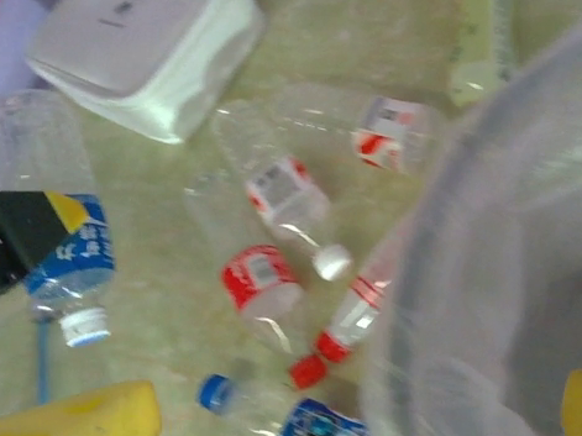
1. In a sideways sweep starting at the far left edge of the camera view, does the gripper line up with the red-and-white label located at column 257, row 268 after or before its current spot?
before
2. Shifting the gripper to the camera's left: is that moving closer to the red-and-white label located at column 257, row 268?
yes
